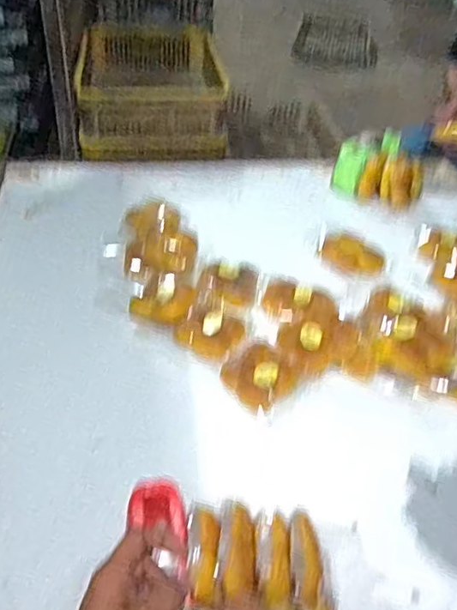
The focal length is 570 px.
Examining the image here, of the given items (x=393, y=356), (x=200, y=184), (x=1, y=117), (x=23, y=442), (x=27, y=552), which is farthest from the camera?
(x=1, y=117)

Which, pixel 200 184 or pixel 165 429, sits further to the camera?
pixel 200 184

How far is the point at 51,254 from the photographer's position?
1183 mm

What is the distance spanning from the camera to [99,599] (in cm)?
39.6

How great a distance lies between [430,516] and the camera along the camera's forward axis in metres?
0.801

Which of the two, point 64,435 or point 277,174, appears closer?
point 64,435

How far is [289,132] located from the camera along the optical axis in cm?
235.7

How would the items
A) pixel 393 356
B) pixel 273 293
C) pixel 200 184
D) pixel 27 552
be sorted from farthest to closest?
1. pixel 200 184
2. pixel 273 293
3. pixel 393 356
4. pixel 27 552

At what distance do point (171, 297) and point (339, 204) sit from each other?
0.560 m

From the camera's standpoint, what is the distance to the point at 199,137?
156.8 cm

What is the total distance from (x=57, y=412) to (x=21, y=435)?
64 millimetres

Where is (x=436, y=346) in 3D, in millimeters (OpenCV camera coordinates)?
(345, 68, 969)

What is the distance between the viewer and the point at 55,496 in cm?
79.8

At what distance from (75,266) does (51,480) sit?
48.5cm

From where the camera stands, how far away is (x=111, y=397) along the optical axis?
0.919 m

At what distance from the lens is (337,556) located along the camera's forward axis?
2.455 feet

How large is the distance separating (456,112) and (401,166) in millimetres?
173

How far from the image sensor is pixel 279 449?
0.855m

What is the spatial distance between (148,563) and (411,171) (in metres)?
1.203

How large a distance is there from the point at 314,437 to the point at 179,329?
30.3 centimetres

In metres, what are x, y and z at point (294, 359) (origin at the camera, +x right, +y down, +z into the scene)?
(0.108, 0.090, 0.952)

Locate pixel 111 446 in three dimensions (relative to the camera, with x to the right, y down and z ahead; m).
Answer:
(-0.177, 0.212, 0.858)

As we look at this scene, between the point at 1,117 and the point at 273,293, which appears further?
the point at 1,117
